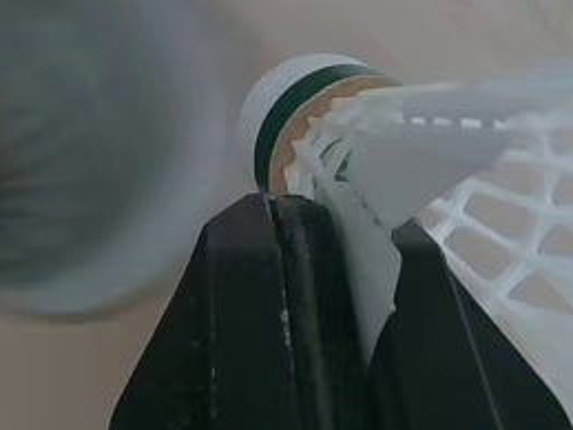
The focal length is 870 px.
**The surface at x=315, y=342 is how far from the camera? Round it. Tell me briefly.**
Close to 3 inches.

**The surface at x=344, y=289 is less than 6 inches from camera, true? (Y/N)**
Y

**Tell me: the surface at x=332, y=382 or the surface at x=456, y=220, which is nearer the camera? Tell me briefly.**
The nearer one is the surface at x=332, y=382.

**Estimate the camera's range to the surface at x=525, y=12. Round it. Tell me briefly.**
That's 24 inches.

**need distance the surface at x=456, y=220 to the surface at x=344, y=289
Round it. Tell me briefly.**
I'd say 2 inches.

